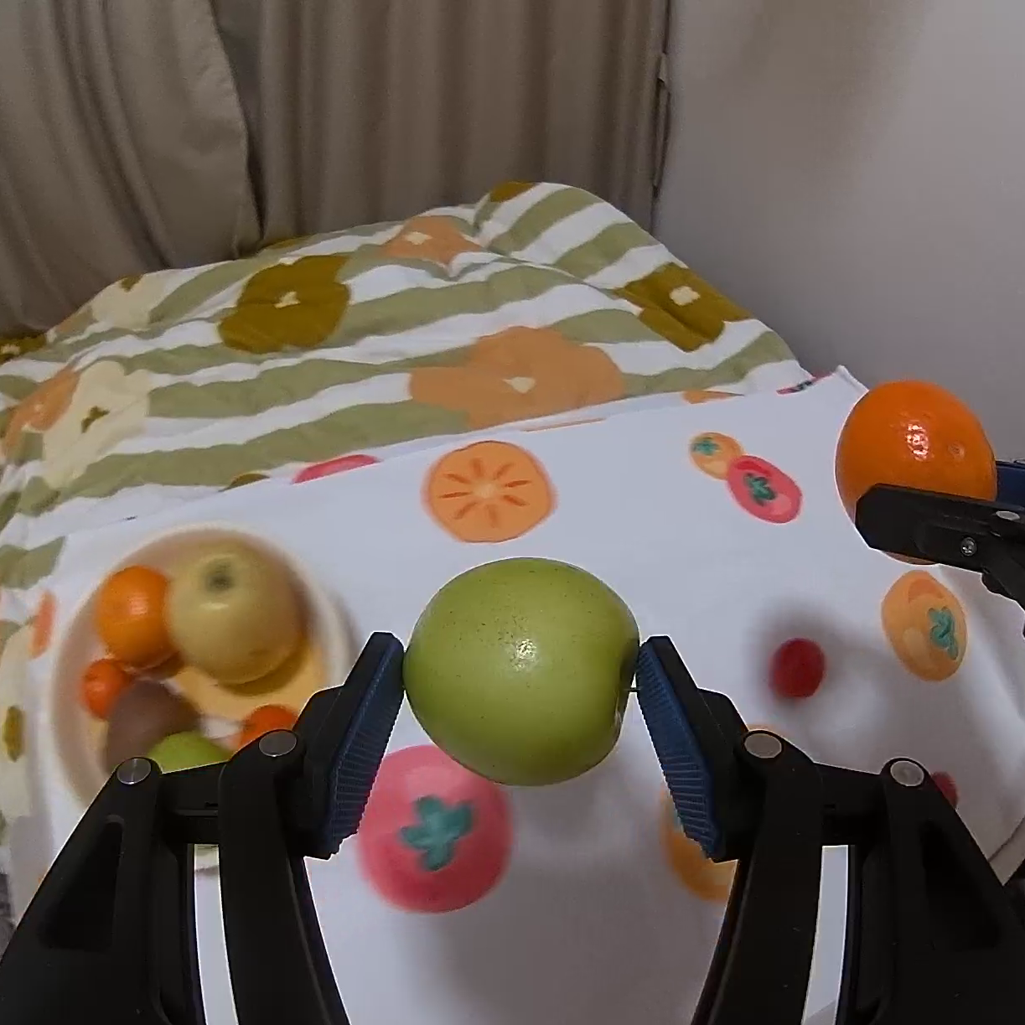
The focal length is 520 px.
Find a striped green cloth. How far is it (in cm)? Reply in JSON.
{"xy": [528, 300], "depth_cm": 76.7}
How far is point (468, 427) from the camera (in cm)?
62.4
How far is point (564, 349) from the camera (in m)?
0.712
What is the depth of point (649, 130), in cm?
103.9
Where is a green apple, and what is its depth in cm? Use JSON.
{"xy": [519, 660], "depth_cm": 10.0}
